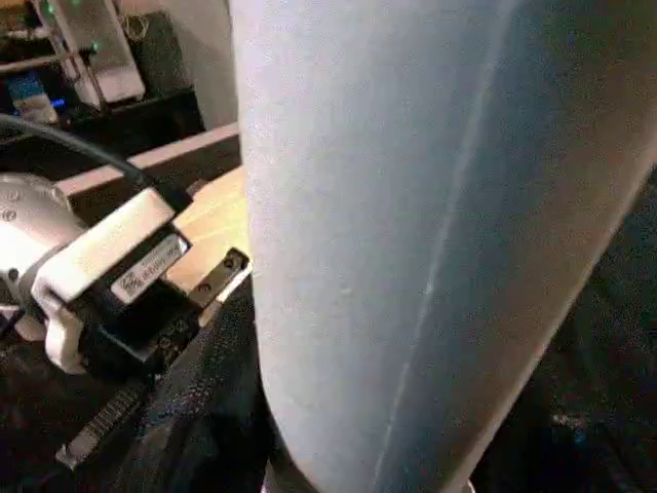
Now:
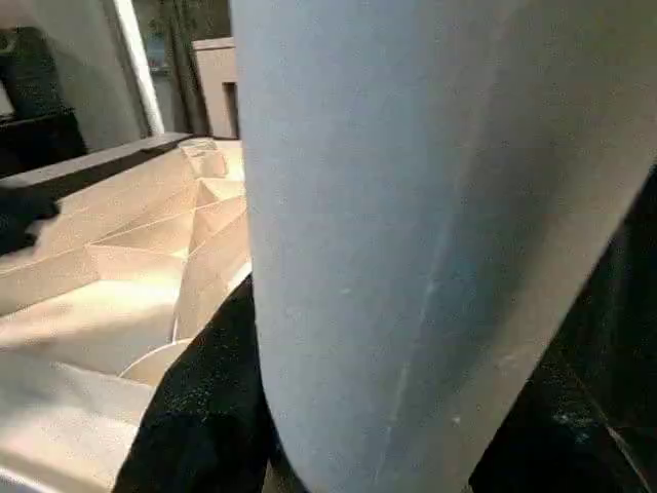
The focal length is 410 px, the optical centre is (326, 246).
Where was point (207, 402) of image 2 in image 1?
on the gripper
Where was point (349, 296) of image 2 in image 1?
moved
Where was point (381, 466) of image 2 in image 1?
moved
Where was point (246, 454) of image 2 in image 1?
on the gripper
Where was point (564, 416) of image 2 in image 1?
on the gripper
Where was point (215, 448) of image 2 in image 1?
on the gripper
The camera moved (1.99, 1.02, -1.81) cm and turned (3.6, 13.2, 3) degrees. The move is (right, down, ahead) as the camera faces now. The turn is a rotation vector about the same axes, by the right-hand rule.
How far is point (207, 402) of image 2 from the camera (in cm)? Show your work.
Same point in image 1: it moves with the camera, so can't triangulate
Depth by eye ≈ 6.5 cm
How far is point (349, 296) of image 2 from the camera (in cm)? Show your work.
Same point in image 1: it moved, so can't triangulate
Depth by eye ≈ 5.0 cm
